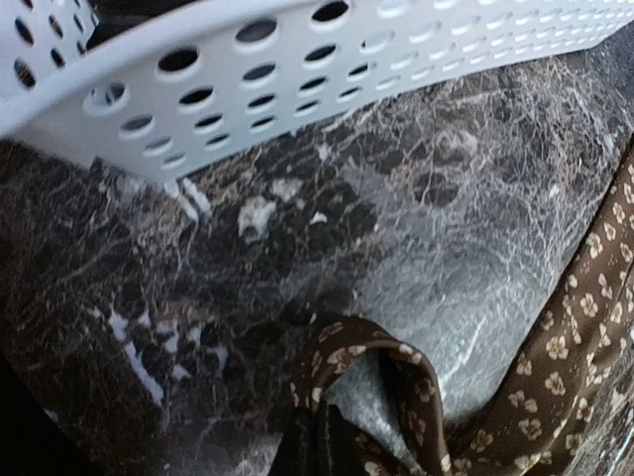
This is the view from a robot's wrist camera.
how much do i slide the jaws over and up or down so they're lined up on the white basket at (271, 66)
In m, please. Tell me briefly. 0.011 m left and 0.094 m up in the gripper frame.
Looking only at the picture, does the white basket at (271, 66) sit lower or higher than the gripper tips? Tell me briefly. The white basket at (271, 66) is higher in the picture.
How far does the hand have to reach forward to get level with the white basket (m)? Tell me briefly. Something like 0.014 m.
